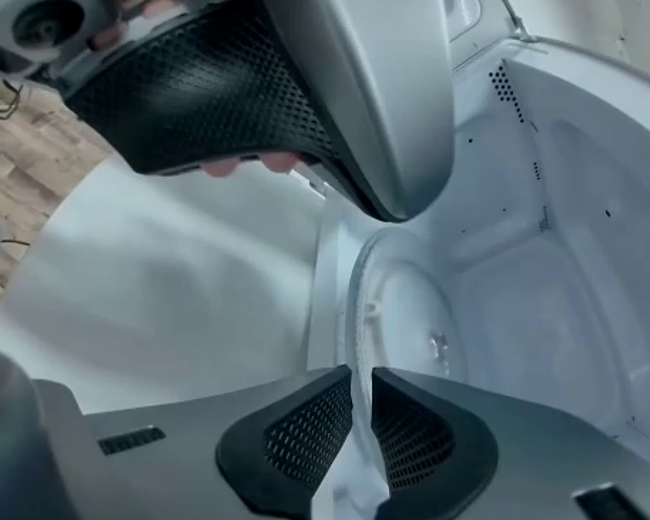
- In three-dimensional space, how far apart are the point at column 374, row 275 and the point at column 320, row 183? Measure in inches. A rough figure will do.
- about 5 in
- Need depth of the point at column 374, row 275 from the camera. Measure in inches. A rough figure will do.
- about 7 in
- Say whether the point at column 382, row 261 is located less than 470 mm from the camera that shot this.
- yes
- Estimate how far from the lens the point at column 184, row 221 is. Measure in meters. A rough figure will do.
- about 0.16 m
